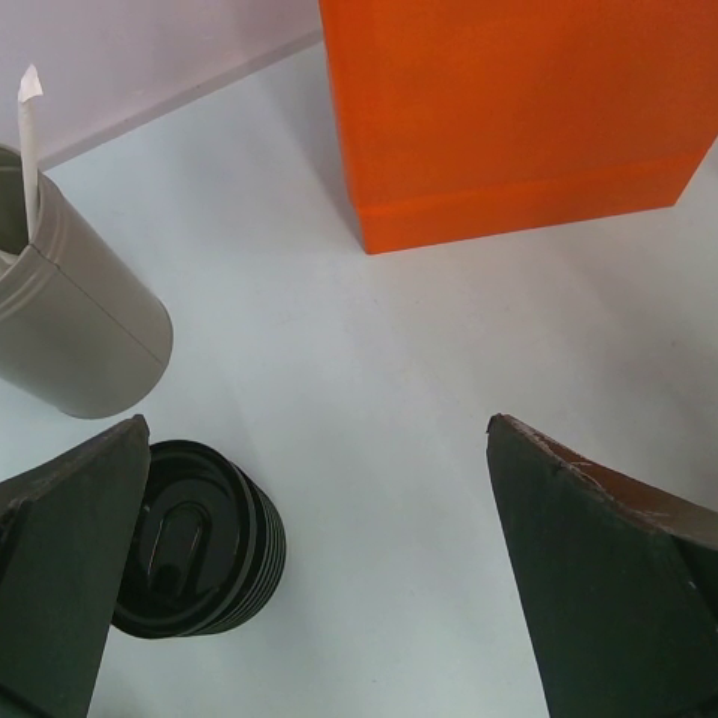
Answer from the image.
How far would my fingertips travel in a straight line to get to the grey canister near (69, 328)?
212 millimeters.
